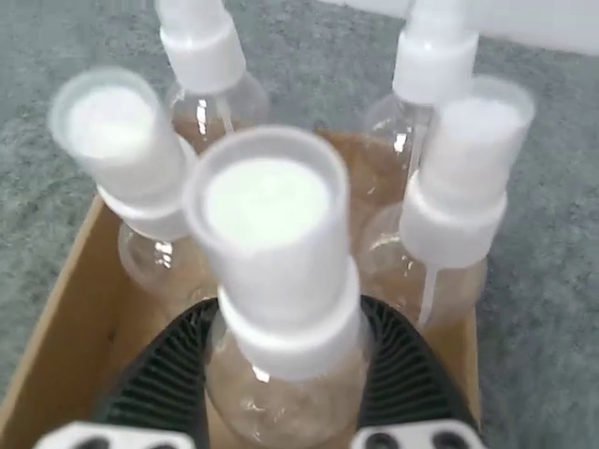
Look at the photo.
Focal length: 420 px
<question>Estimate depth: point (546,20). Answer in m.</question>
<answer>Its depth is about 0.325 m.</answer>
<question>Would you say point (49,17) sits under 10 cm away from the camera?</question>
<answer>No</answer>
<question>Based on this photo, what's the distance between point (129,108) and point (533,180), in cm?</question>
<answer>That's roughly 25.7 cm.</answer>
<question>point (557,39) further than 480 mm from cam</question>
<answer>No</answer>
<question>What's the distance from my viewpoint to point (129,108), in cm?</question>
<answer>It's roughly 7.5 cm from the lens.</answer>
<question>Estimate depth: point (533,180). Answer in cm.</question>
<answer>Around 26.6 cm.</answer>
